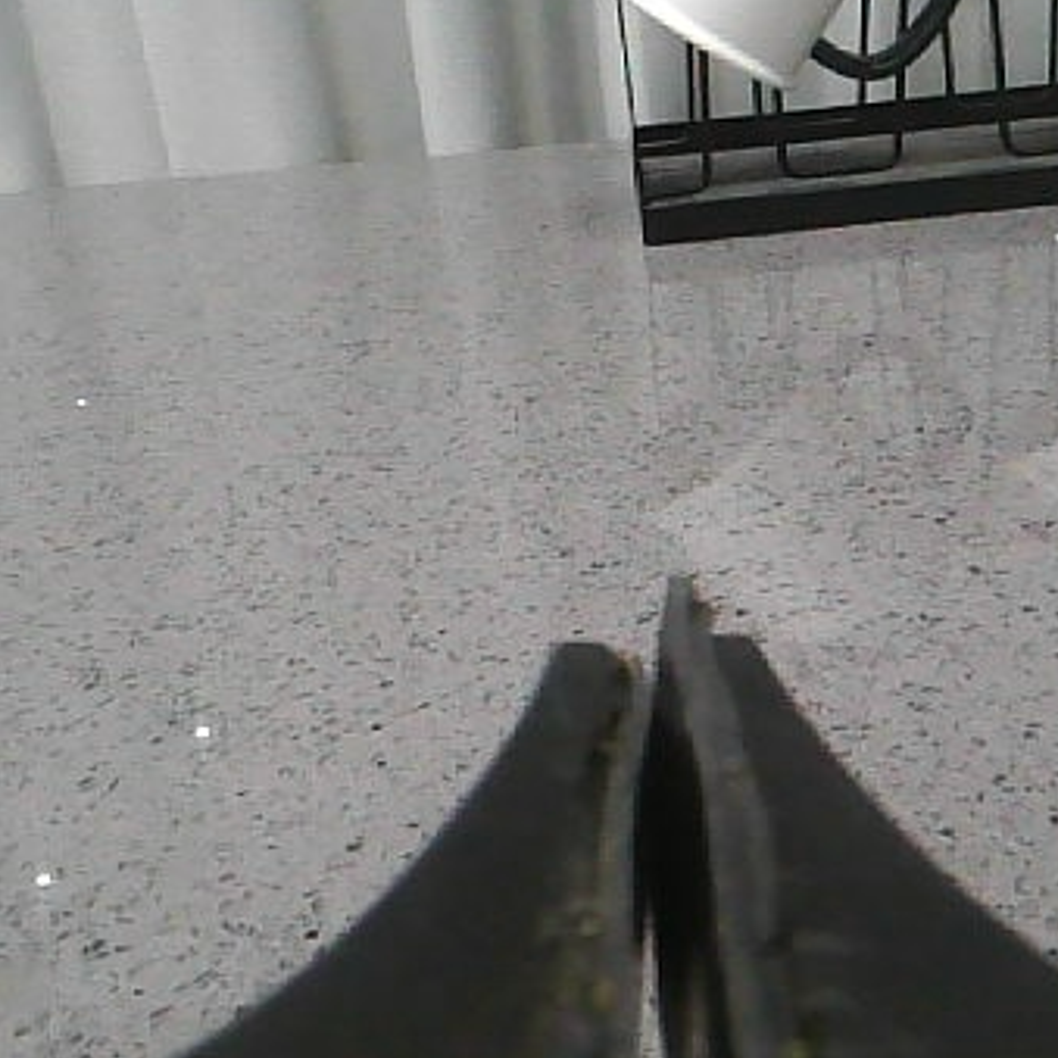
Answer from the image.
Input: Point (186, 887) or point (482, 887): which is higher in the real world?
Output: point (482, 887)
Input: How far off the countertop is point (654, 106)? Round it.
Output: roughly 2 cm
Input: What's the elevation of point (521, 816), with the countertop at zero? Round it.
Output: roughly 10 cm
